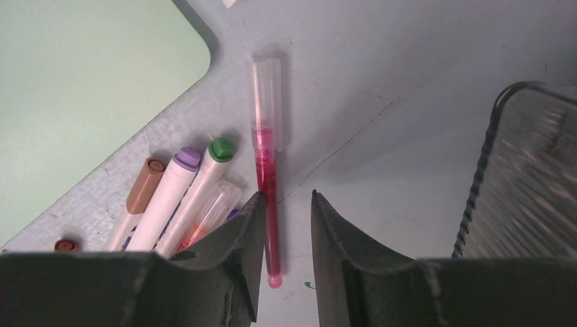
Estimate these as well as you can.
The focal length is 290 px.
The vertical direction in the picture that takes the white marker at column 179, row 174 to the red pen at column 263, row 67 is up.
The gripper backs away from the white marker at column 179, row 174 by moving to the right.
